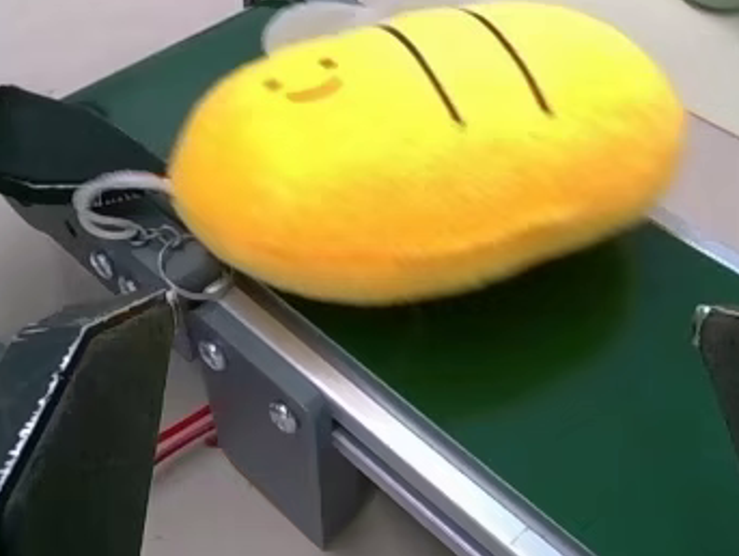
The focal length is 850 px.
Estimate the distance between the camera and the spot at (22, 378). ~7.1 centimeters
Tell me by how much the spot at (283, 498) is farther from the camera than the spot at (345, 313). ~3.3 centimeters
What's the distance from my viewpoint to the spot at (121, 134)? ~20.3 centimeters
